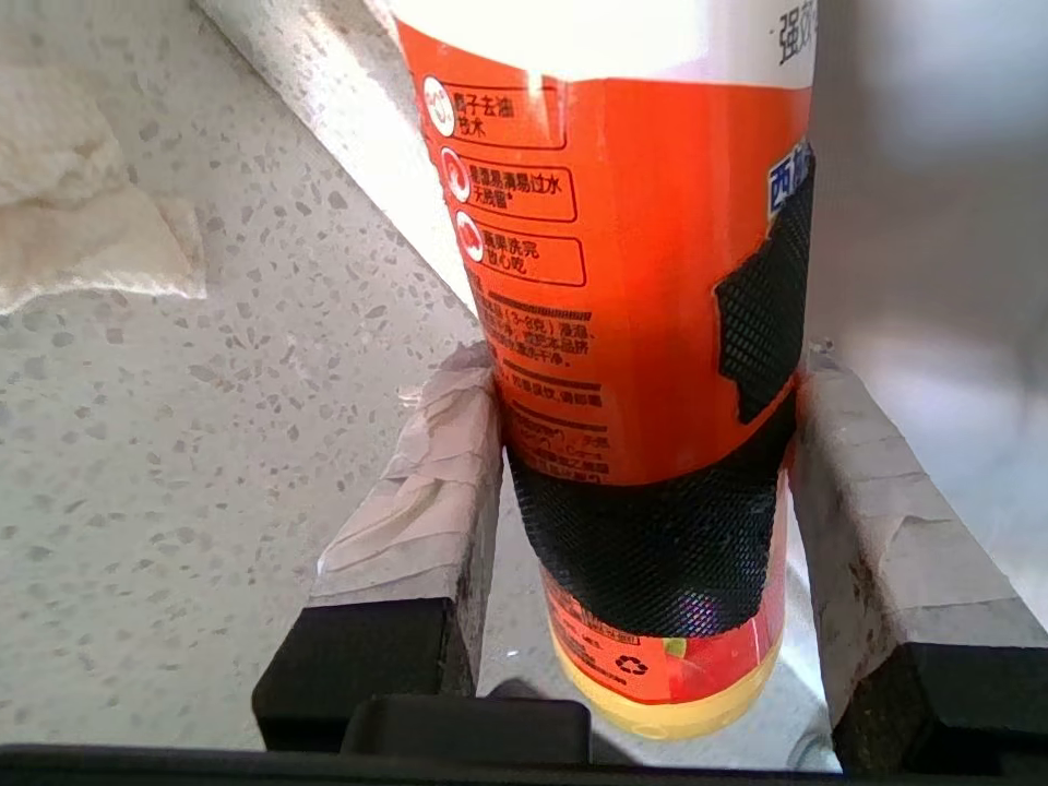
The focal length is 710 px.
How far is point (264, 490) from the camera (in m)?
0.20
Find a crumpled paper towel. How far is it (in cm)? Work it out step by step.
Position in the image: (7, 207)
Endpoints: (40, 59), (40, 296)
Apparent span = 296 - 59 = 237 px
Real span ~ 4.9 cm
Depth = focal length * real span / apparent span = 710 * 4.9 / 237 = 14.7 cm
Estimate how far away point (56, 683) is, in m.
0.17
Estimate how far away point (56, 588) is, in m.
0.17
